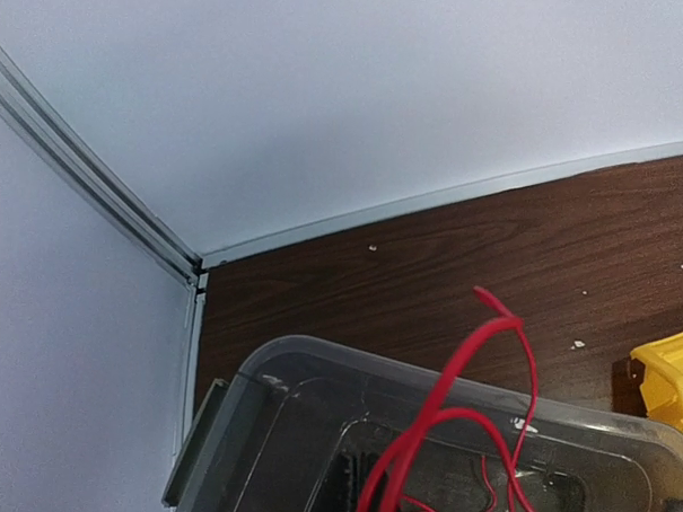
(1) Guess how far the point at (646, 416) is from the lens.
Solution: 206 mm
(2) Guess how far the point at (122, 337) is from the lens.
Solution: 354 mm
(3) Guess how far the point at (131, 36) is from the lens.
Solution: 245 mm
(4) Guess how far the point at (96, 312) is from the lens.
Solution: 328 mm
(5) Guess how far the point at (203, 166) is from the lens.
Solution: 368 mm
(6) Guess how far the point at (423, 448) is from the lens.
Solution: 256 mm
